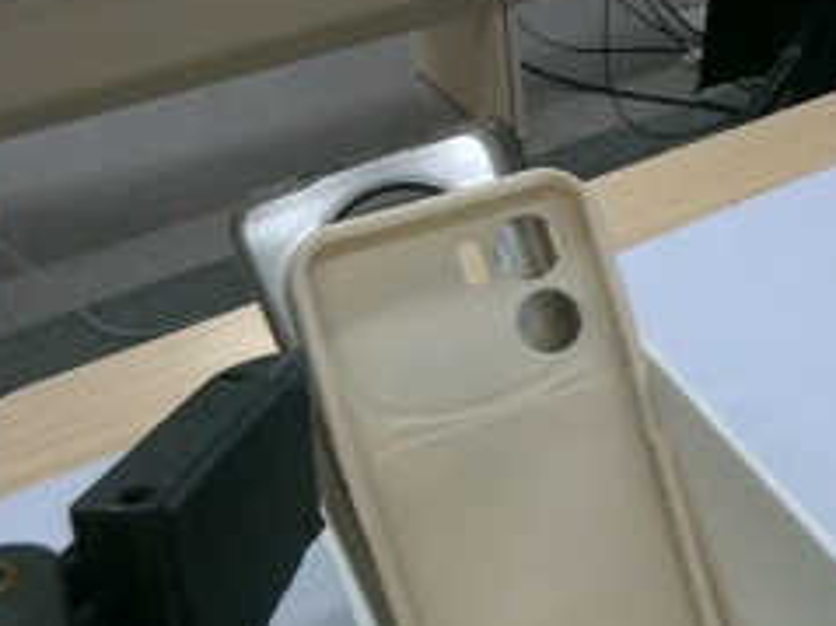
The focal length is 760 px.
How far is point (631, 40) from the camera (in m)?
2.249
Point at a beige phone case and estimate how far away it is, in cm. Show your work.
Position in the image: (477, 354)
Edges: (364, 535), (663, 446)
Size in the image = √((663 - 364)² + (535 - 446)²) = 312 px
Physical size ≈ 8.2 cm
Depth = focal length · physical size / size in the image = 760 · 8.2 / 312 = 20.0 cm
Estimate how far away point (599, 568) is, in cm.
20.7
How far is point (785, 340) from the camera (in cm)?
34.3
